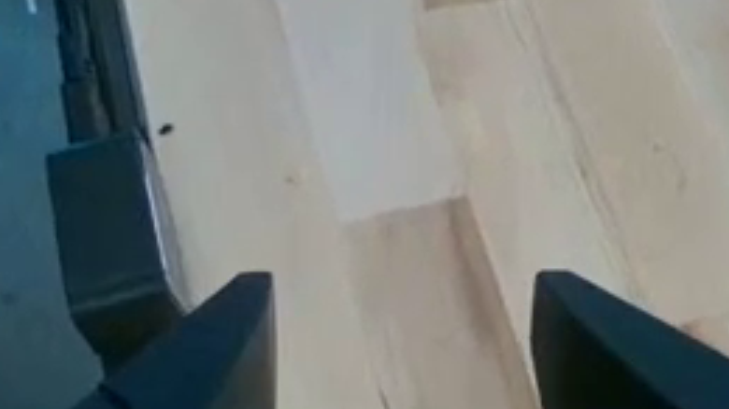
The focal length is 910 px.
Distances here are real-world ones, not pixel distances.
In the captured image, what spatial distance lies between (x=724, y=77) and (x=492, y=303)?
122 millimetres

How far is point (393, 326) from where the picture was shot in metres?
0.28

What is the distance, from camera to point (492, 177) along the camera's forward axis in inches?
11.66

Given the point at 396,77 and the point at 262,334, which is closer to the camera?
the point at 262,334

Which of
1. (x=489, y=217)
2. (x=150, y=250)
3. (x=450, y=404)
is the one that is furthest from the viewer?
(x=489, y=217)

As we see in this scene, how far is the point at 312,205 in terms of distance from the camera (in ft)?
0.94

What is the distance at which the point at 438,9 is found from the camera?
31.7 centimetres

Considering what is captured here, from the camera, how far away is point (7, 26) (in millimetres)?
1136

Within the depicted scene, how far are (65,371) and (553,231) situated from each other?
0.82 meters

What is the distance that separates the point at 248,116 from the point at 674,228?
0.14m

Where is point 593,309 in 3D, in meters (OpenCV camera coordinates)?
(0.023, 0.010, 0.093)

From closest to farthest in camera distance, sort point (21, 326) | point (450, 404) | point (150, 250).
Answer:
point (150, 250)
point (450, 404)
point (21, 326)

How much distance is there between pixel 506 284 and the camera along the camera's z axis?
0.28m

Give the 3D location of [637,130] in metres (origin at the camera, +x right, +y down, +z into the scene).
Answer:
(0.092, -0.025, 0.309)

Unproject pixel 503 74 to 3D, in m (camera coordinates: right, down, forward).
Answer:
(0.047, -0.045, 0.311)

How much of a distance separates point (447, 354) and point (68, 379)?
0.81 m

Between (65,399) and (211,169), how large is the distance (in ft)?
2.57

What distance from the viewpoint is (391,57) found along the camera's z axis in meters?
0.31

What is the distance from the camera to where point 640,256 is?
0.959 ft

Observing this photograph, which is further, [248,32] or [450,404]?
[248,32]

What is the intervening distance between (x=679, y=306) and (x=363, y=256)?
0.10 meters

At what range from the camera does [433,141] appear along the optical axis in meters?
0.30

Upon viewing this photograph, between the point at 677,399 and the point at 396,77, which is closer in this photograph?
the point at 677,399
